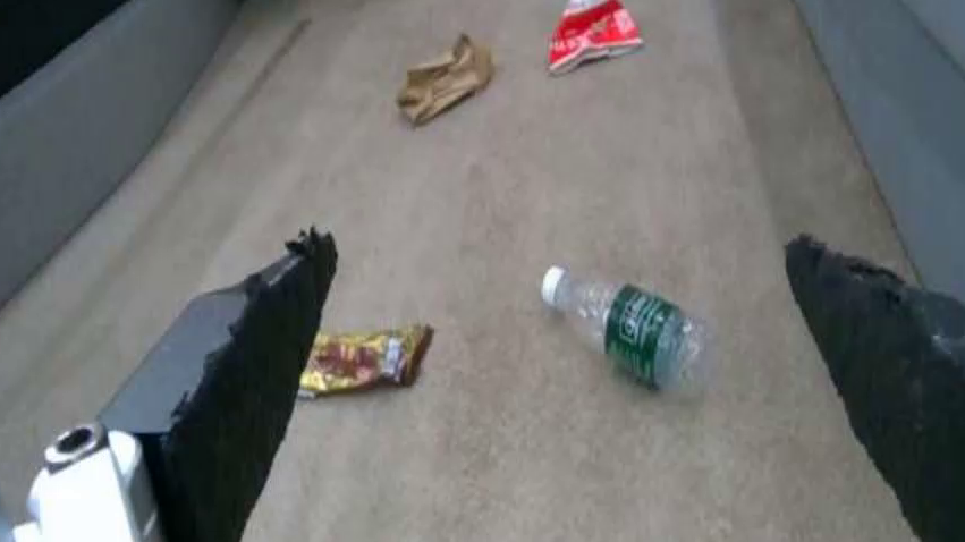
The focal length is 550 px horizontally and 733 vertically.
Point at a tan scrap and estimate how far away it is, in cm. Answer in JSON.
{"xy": [445, 78], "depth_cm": 95.5}
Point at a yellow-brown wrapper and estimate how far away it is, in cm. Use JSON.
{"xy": [363, 357], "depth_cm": 62.5}
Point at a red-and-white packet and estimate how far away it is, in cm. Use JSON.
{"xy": [594, 31], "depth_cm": 97.2}
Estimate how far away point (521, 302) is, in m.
0.643
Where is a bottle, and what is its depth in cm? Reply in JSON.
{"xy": [635, 337], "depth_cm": 51.0}
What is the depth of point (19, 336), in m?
0.799
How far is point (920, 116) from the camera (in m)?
0.504
